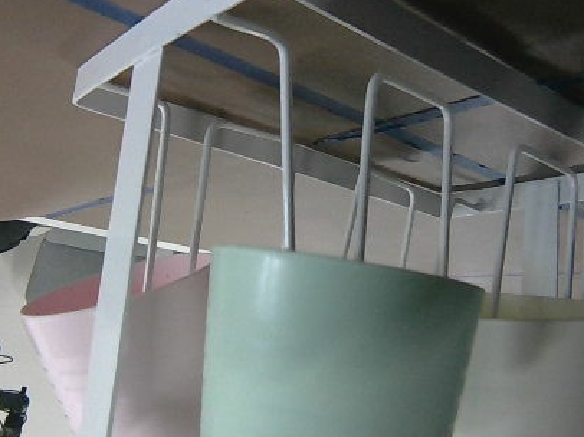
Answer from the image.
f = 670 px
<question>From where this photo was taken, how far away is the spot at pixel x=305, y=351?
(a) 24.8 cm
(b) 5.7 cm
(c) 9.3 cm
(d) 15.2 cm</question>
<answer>(d)</answer>
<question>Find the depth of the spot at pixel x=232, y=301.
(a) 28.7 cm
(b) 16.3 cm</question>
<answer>(b)</answer>
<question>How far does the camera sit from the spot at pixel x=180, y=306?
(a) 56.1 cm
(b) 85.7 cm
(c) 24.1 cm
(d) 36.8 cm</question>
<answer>(c)</answer>
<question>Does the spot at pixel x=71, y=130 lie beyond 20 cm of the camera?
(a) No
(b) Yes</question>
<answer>(b)</answer>
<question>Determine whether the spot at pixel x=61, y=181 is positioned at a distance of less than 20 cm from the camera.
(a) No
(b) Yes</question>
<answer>(a)</answer>
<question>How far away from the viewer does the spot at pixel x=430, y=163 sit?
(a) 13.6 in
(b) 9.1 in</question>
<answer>(a)</answer>
